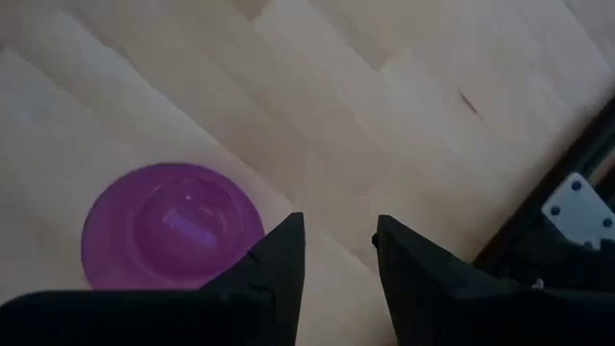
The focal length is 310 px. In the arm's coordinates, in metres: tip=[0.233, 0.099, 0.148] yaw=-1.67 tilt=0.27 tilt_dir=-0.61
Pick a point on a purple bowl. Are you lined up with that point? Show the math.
Purple bowl: at (173, 226)
Going straight down, the gripper lands at: (296, 172)
Offset right in the image ≈ -0.104 m
Offset up in the image ≈ -0.044 m
Image right, in the arm's axes = (cos(yaw), sin(yaw)) = (cos(-1.67), sin(-1.67)) = (-0.099, -0.995)
Image up, in the arm's axes = (-sin(yaw), cos(yaw)) = (0.995, -0.099)
Move = offset right × image right + offset up × image up = -0.104 × (-0.099, -0.995) + (-0.044) × (0.995, -0.099) = (-0.033, 0.108) m
Goal = tip + move = (0.233, 0.099) + (-0.033, 0.108) = (0.200, 0.207) m
Distance to move = √((-0.033)² + 0.108²) = 0.113 m
Lined up (within 0.02 m)? 0.113 ≥ 0.02, so no
